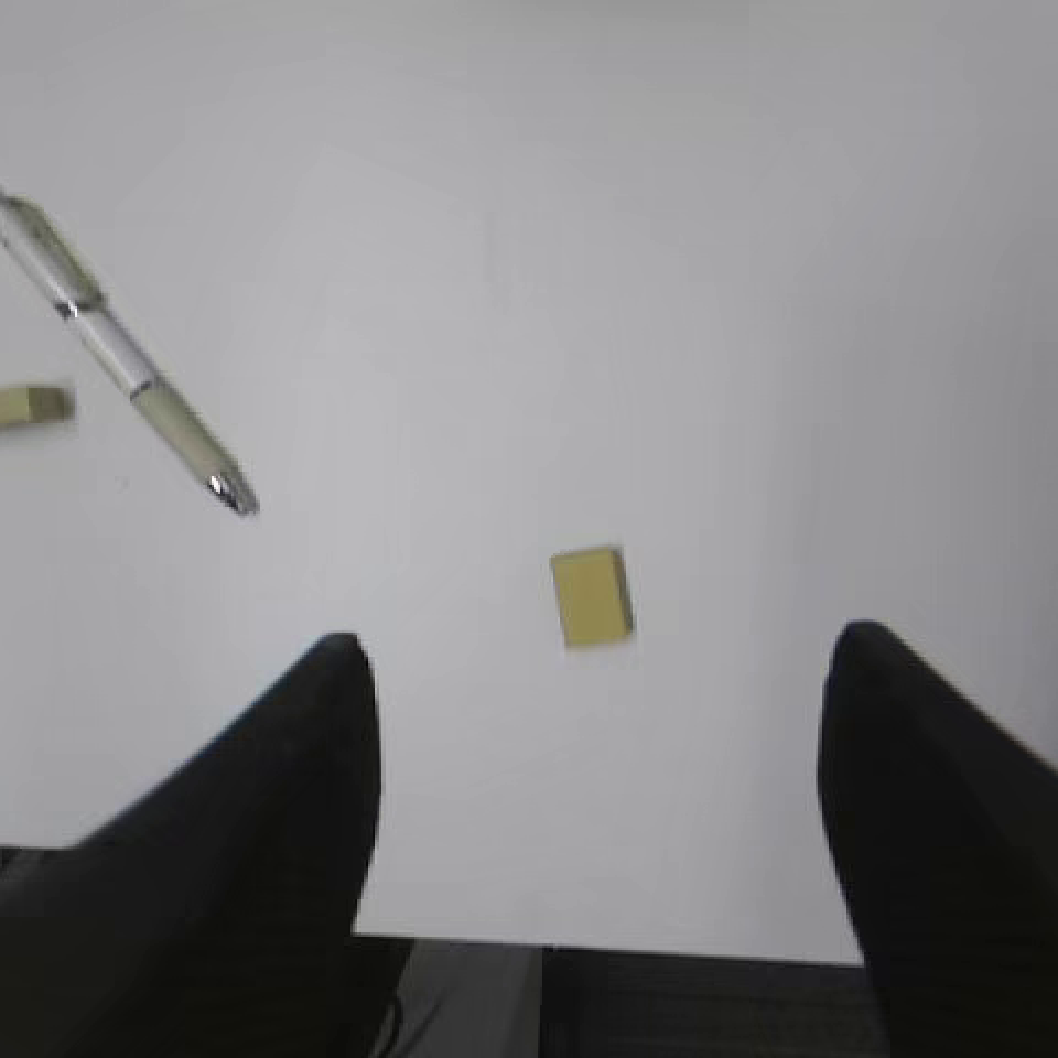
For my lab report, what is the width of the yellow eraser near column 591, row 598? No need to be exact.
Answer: About 25 millimetres across.
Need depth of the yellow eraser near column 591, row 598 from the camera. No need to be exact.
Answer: Maybe 360 millimetres.
